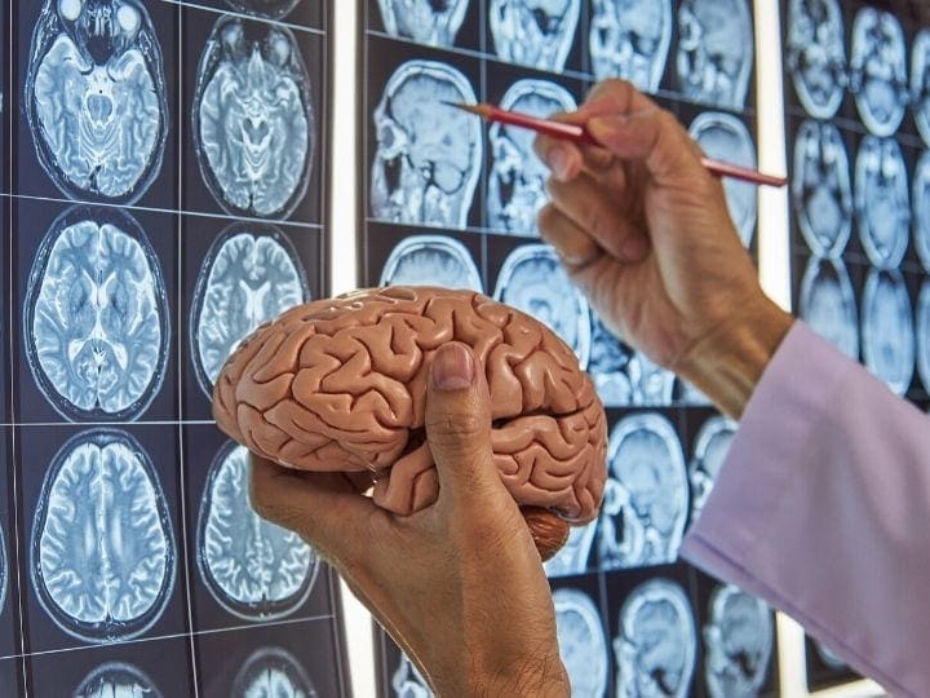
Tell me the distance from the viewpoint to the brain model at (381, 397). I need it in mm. 730 millimeters
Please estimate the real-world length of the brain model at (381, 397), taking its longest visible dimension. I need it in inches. 6.1 inches
